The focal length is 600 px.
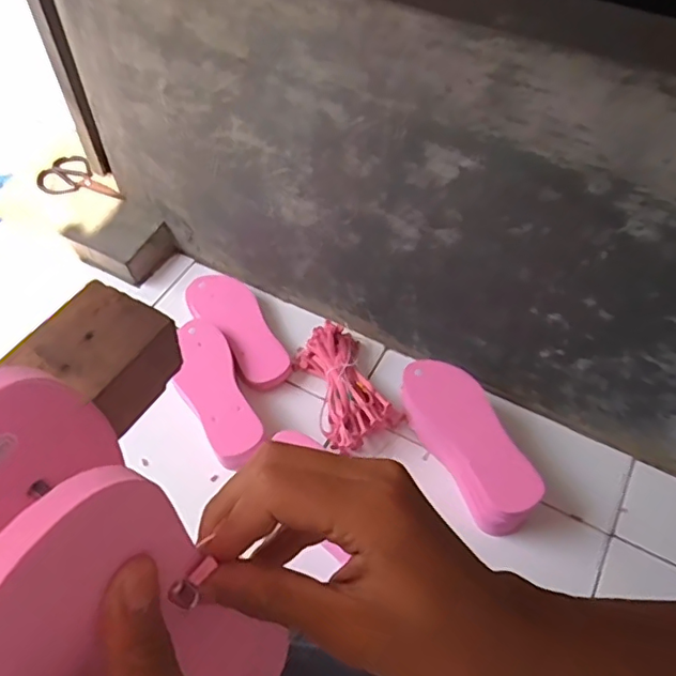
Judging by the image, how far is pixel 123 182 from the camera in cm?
103.1

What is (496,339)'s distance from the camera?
32.44 inches

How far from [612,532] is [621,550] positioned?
0.085 ft

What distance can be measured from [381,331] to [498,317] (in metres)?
0.215

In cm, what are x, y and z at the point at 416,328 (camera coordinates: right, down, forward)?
(11.9, -1.4, 90.9)

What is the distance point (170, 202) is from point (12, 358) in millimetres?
765

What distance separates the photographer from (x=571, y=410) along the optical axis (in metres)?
0.844

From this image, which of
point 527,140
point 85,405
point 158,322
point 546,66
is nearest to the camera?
point 85,405

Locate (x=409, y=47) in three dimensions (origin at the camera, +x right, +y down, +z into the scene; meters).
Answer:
(0.071, -0.288, 0.598)

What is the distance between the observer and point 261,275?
1.024 metres

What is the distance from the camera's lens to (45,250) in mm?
1107

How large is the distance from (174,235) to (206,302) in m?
0.172

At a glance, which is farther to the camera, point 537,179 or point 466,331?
point 466,331

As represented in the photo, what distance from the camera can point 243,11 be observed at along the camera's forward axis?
2.257 ft

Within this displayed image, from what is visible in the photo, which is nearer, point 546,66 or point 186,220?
point 546,66

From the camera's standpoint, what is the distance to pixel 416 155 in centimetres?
69.7

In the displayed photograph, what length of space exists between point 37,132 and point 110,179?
0.559 meters

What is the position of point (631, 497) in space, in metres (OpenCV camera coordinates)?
(0.395, 0.215, 0.810)

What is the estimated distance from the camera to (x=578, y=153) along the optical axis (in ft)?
1.938

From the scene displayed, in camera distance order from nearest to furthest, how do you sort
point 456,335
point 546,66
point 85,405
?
point 85,405, point 546,66, point 456,335

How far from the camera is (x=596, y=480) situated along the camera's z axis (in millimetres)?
828

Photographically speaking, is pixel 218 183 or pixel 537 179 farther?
pixel 218 183

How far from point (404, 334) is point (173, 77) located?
0.488m
